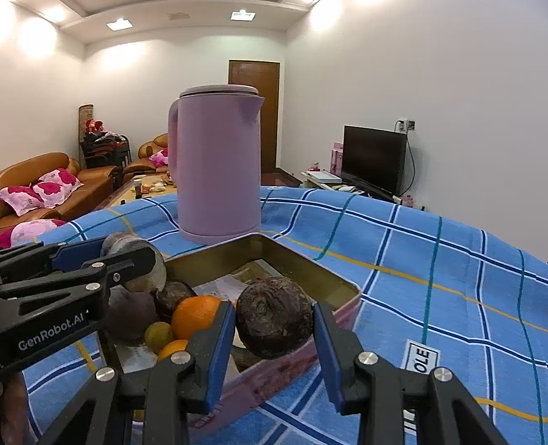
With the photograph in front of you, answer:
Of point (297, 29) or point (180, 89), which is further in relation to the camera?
point (180, 89)

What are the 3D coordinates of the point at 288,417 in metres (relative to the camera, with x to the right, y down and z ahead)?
(0.010, 0.129, 0.136)

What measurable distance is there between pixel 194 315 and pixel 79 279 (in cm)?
9.6

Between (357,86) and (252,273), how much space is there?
2426 millimetres

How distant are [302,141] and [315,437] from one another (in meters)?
3.587

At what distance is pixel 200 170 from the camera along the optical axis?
13.45 inches

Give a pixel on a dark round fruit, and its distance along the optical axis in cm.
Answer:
(274,317), 11.1 cm

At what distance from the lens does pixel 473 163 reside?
43.97 inches

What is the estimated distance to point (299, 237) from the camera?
397mm

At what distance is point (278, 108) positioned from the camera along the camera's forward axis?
4.224 metres

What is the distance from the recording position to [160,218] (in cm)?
42.0

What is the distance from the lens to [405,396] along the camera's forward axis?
2.24 inches

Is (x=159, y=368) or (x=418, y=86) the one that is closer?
(x=159, y=368)

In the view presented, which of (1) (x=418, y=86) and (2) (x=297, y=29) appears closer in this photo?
(1) (x=418, y=86)

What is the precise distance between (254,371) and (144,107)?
451.1cm

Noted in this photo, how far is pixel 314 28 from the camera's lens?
2.716 meters

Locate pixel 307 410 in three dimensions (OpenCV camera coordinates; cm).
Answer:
(2.3, 12.8, 14.1)

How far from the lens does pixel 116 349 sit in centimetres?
17.2
